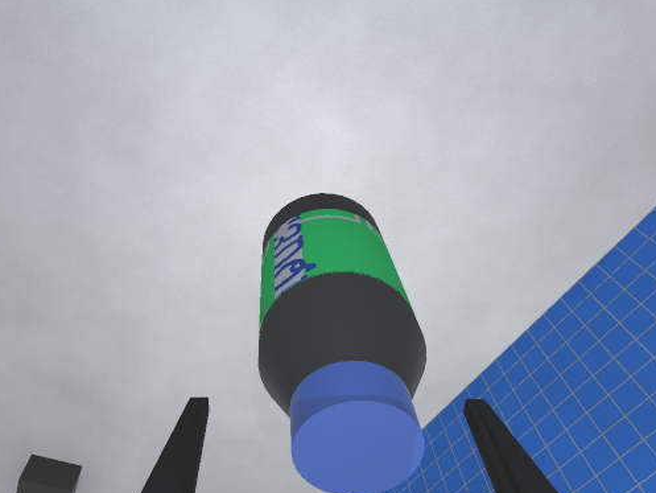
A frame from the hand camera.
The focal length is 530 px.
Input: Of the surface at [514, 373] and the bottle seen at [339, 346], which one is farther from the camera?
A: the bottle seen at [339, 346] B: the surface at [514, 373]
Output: B
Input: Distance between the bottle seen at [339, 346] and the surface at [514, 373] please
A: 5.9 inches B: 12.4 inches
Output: B
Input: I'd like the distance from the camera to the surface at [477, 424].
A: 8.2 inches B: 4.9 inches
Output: B
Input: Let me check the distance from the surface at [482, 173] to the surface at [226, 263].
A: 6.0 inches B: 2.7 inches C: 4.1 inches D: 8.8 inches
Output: C
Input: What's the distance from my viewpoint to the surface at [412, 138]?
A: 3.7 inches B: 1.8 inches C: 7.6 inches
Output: C
